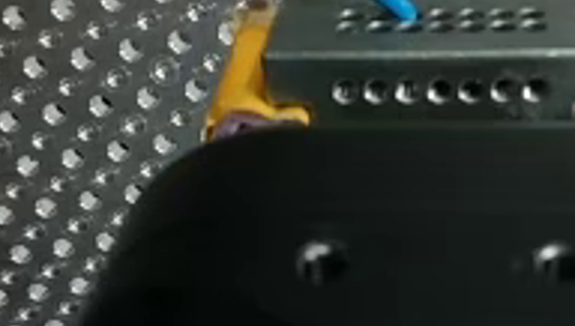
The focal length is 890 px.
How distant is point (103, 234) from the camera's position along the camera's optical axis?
0.409 m

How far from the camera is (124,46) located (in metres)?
0.368

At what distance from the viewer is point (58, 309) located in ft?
1.414

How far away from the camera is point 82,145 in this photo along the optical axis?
1.277 feet

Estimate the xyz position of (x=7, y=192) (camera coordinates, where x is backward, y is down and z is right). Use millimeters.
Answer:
(-406, 13, -119)

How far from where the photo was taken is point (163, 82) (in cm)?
37.1

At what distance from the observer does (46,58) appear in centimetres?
37.5

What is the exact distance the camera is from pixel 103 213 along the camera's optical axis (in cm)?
40.3

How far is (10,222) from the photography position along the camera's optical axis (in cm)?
41.3

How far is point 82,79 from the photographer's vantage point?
376 millimetres

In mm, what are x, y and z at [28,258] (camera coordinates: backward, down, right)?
(-421, 43, -115)
